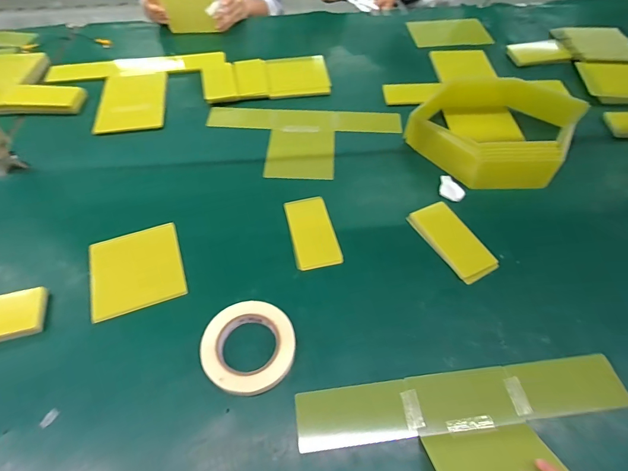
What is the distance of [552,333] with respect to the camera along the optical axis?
520mm

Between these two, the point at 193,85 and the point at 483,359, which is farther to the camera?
the point at 193,85

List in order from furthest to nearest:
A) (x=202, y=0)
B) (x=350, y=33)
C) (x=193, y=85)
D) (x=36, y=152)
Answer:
(x=350, y=33), (x=202, y=0), (x=193, y=85), (x=36, y=152)

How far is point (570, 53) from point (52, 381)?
1.259 meters

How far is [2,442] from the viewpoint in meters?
0.427

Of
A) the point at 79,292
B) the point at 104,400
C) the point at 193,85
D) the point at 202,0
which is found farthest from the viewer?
the point at 202,0

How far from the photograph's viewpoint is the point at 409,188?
0.672m

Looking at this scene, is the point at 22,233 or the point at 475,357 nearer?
the point at 475,357

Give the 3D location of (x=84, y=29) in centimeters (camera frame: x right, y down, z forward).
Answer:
(-62.3, -56.0, 97.8)

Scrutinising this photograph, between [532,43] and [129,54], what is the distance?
112.3 centimetres

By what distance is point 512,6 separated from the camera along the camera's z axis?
44.66 inches

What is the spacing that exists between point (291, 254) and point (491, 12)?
42.65 inches

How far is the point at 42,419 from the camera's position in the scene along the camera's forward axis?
43.8 centimetres

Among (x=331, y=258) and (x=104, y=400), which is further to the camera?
(x=331, y=258)

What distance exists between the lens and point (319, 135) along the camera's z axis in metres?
0.730

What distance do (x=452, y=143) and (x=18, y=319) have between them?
72.8 cm

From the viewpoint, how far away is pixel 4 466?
41.3cm

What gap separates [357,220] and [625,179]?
51.7 cm

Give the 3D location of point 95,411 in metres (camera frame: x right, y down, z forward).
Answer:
(-0.272, 0.219, 0.448)

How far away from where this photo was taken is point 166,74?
861 millimetres

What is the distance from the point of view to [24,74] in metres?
0.826

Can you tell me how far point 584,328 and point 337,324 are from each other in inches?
14.29

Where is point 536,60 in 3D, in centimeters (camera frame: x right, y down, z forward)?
(62.8, -49.5, 101.6)
